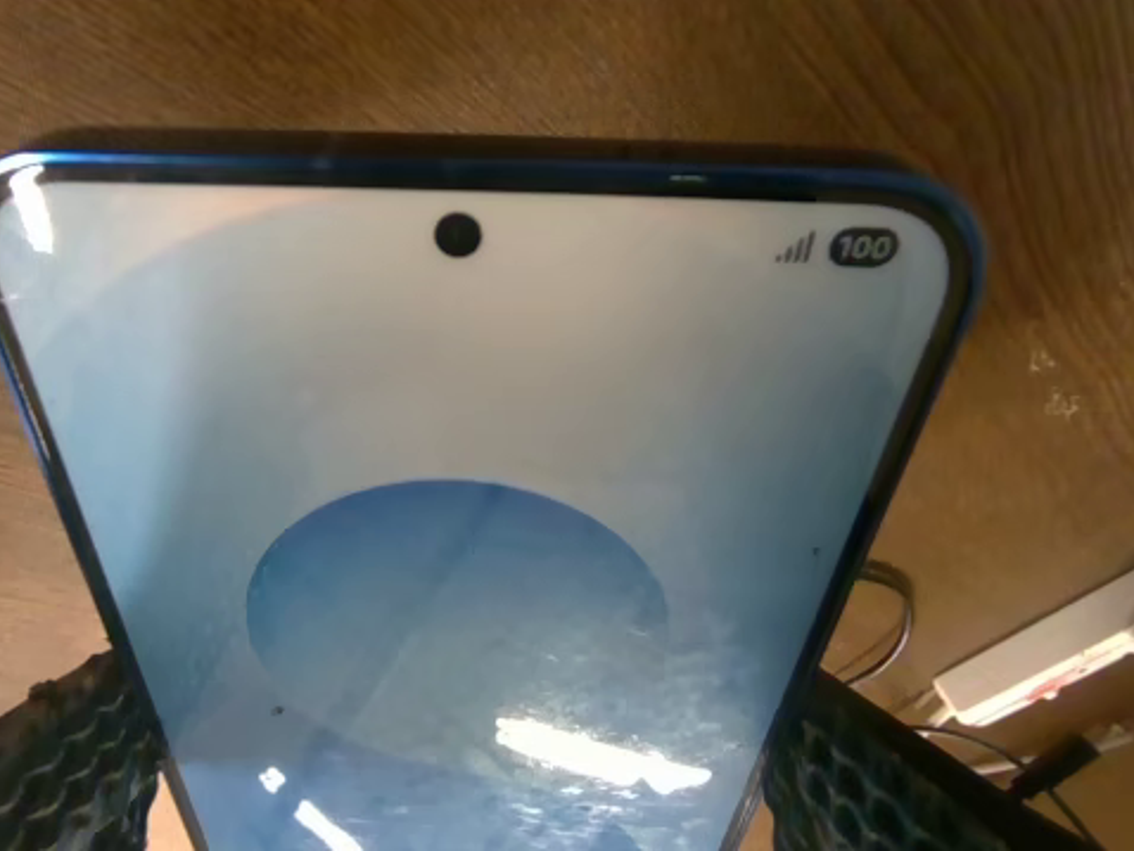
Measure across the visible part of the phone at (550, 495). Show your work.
Actual span ≈ 7.5 cm
Edges: (54, 488), (886, 500)
Span in pixels = √((886 − 54)² + (500 − 488)²) = 832 px
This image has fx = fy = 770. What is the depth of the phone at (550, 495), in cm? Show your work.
Depth = focal length × actual span / span in pixels = 770 × 7.5 / 832 = 6.9 cm
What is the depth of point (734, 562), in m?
0.072
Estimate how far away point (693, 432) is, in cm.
6.5
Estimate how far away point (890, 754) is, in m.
0.071
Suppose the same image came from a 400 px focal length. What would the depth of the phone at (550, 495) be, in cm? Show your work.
Depth = focal length × actual span / span in pixels = 400 × 7.5 / 832 = 3.6 cm
